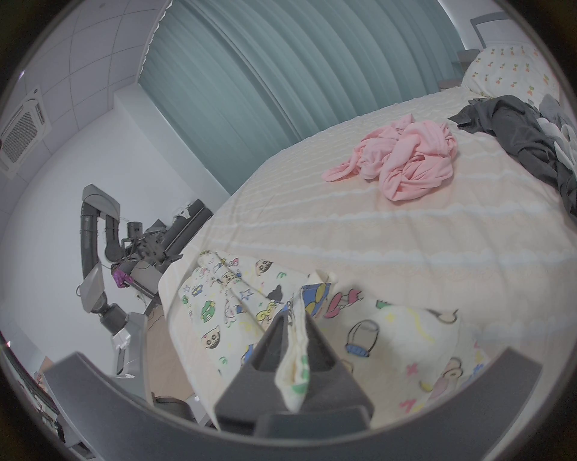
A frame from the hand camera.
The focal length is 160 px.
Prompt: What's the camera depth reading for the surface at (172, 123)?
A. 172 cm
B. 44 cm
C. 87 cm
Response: A. 172 cm

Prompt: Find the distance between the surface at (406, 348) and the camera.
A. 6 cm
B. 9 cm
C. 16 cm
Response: B. 9 cm

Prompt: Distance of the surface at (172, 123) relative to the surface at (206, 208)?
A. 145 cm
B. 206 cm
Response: A. 145 cm

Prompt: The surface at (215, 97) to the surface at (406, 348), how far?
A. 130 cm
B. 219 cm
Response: B. 219 cm

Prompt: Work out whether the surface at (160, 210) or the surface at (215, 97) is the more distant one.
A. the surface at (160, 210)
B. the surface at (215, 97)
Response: A. the surface at (160, 210)

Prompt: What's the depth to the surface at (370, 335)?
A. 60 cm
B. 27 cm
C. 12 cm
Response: C. 12 cm

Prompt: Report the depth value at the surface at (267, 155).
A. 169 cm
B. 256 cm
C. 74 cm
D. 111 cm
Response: A. 169 cm

